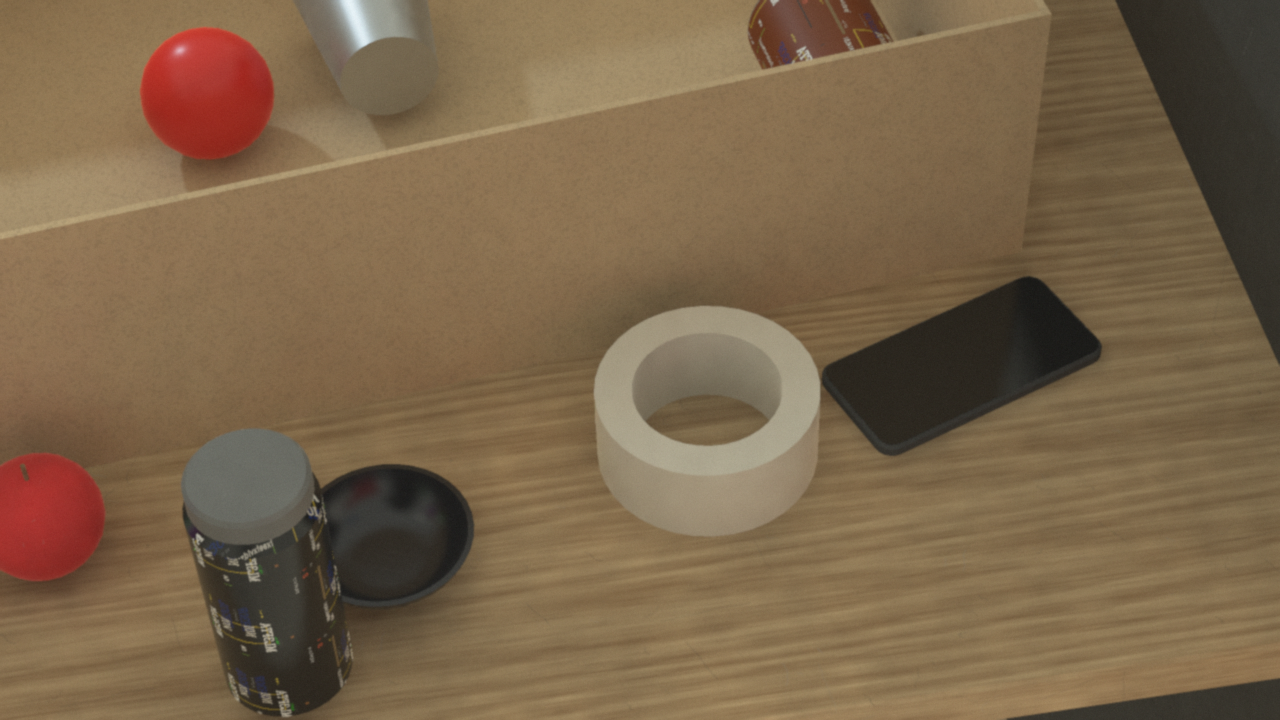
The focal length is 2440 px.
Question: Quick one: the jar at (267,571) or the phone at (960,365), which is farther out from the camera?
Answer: Between the phone at (960,365) and the jar at (267,571), the more distant from the lens is the phone.

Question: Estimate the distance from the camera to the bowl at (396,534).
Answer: The range from the camera to the bowl at (396,534) is 1.23 metres.

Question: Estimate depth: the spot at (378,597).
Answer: The spot at (378,597) has a depth from the camera of 1.20 metres.

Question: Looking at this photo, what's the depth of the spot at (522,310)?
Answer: Relative to the camera, the spot at (522,310) sits at a depth of 1.27 metres.

